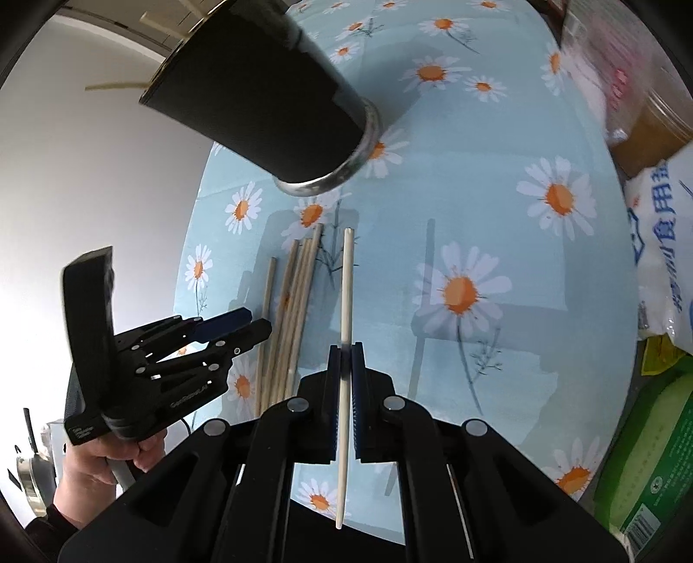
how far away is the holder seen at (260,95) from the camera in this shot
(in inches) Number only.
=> 4.6
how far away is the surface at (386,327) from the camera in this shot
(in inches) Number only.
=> 6.9
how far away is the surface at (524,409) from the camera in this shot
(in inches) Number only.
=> 4.8
